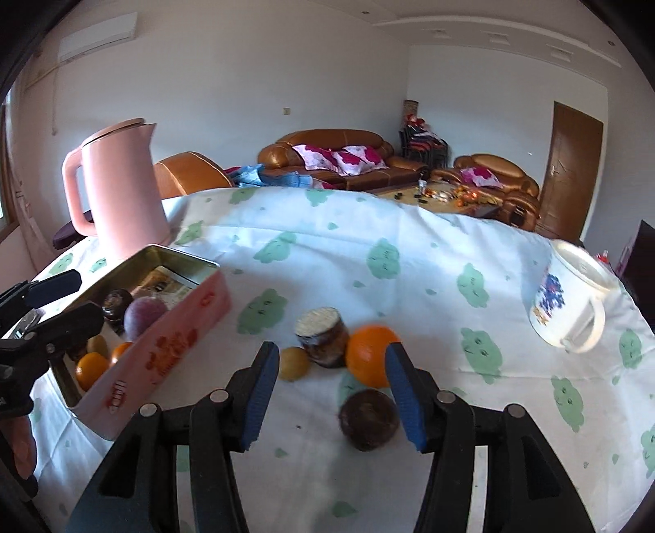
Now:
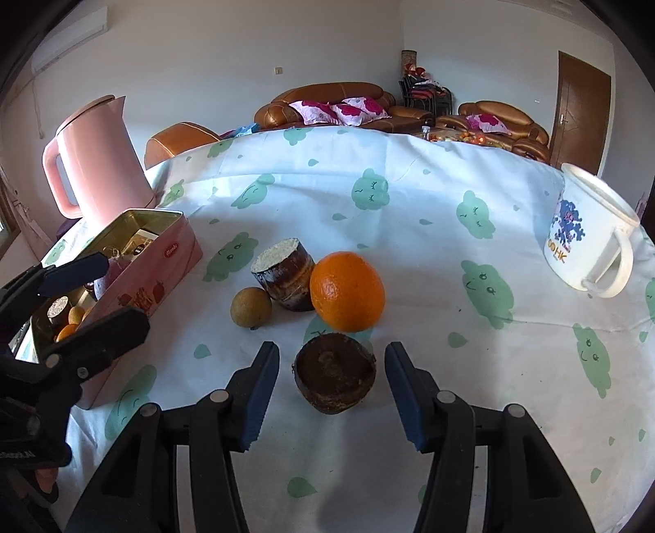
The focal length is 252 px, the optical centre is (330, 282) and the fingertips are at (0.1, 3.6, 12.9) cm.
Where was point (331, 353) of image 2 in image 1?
[370, 404]
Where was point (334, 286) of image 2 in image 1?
[370, 353]
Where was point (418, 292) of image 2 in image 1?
[427, 356]
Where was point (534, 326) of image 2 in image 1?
[519, 379]
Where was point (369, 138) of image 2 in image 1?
[385, 209]
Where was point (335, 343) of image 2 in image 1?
[372, 397]
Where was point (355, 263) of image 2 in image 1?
[387, 334]
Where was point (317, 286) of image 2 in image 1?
[355, 352]
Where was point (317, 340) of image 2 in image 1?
[358, 395]
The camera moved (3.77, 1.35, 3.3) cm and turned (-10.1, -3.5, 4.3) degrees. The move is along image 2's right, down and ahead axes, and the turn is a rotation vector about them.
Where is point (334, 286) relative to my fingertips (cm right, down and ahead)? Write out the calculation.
Match in image 1: (370, 353)
Lens distortion: small
Corrected for the turn = (370, 353) rotated by (10.1, 3.5, -4.3) degrees = (388, 304)
Parallax in x = 388 - 334 = 54 px
Pixels from centre = 388 - 330 = 58 px
Depth = (focal length · move right - pixels from centre · move ahead) / parallax = (252 · 3.77 - 58 · 3.3) / 54 = (950.04 - 191.4) / 54 = 758.64 / 54 = 14.0 cm
Right of the camera = (x - centre x) · depth / focal length = (334 - 330) · 14.0 / 252 = 0.2 cm
Down from the camera = (y - centre y) · depth / focal length = (286 - 282) · 14.0 / 252 = 0.2 cm
Offset = (right, down, depth) - fingertips = (0.2, 0.2, 14.0) - (0.1, 3.6, 12.9) = (0.1, -3.4, 1.1) cm
Between the fingers? no
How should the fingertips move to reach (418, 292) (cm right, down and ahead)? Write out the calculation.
Match in image 1: (427, 356)
Lens distortion: too large to triangulate
Depth by eye ≈ 16.8 cm
Right of the camera ≈ 6.1 cm
Down from the camera ≈ 0.7 cm
Offset = (right, down, depth) - fingertips = (6.1, 0.7, 16.8) - (0.1, 3.6, 12.9) = (6.0, -2.9, 3.9) cm
Between the fingers? no
